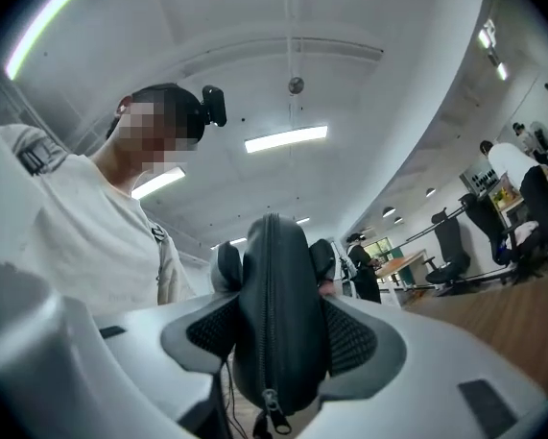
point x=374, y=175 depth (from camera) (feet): 8.4
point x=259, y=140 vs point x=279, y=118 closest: point x=259, y=140
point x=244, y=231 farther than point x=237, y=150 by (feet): 10.5
